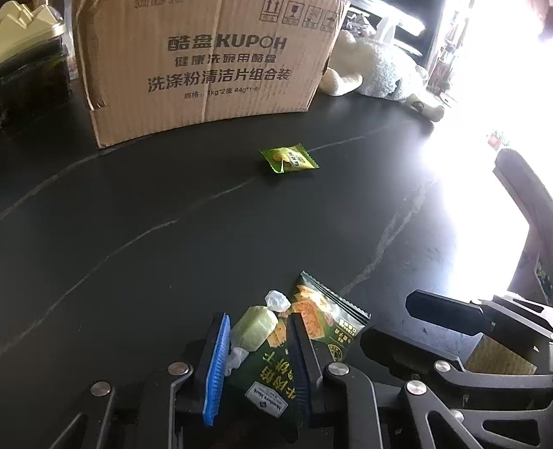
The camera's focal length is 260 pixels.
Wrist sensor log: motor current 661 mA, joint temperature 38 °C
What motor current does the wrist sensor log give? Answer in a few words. 661 mA
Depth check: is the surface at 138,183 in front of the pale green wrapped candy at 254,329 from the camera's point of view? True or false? false
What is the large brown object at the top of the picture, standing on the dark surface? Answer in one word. Box
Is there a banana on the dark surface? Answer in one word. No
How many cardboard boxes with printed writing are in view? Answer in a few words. Just one
